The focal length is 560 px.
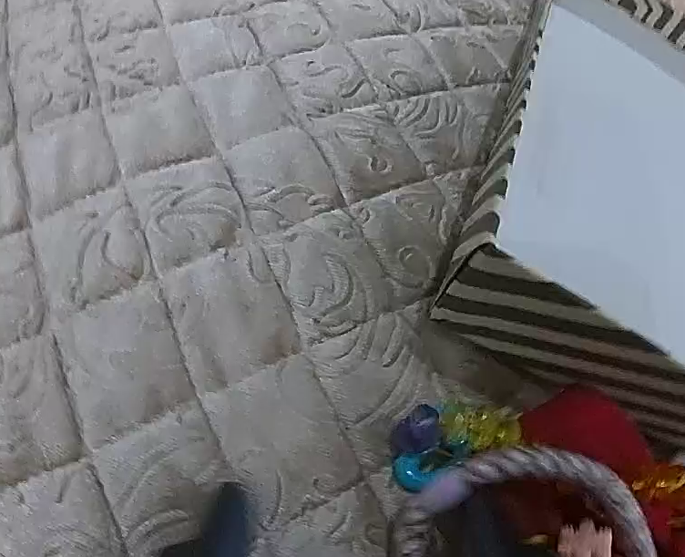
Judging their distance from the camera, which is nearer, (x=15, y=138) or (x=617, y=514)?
(x=617, y=514)

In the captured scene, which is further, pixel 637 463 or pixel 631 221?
pixel 631 221

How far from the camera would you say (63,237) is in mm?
142

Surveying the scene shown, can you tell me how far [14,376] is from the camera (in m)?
0.120

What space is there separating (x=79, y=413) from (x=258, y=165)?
8.9cm

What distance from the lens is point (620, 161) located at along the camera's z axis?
7.96 inches

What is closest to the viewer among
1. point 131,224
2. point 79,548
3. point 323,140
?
point 79,548

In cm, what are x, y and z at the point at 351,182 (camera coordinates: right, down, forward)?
(0.3, -3.0, 17.2)

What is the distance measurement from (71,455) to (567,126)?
0.201 meters

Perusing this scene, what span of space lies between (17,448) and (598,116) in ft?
0.774

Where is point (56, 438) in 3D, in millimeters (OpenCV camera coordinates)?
(-67, 35, 116)

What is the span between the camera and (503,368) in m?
0.150

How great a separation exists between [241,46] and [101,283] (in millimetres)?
107

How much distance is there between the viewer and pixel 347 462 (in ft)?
0.420

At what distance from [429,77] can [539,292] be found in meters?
0.120

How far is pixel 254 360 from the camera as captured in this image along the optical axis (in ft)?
0.447

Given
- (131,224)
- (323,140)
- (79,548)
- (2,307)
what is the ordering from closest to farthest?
1. (79,548)
2. (2,307)
3. (131,224)
4. (323,140)

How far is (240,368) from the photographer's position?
135 millimetres

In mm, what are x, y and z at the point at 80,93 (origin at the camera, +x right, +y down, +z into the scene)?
(-88, -66, 170)

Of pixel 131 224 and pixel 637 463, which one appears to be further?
pixel 131 224

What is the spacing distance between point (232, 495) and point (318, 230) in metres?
0.079

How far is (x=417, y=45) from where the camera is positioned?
0.707ft

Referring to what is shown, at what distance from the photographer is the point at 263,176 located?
167 mm
